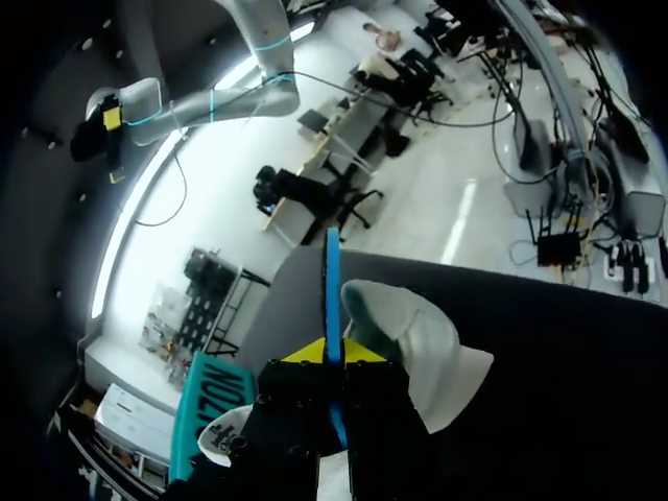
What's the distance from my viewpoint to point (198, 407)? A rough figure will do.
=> Roughly 27cm
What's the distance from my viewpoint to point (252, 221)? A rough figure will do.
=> Roughly 283cm
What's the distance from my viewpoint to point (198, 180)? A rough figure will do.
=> Roughly 248cm
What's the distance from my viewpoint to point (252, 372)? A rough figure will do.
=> Roughly 49cm
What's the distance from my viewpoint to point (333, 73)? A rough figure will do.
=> Roughly 300cm
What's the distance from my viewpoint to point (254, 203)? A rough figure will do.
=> Roughly 282cm
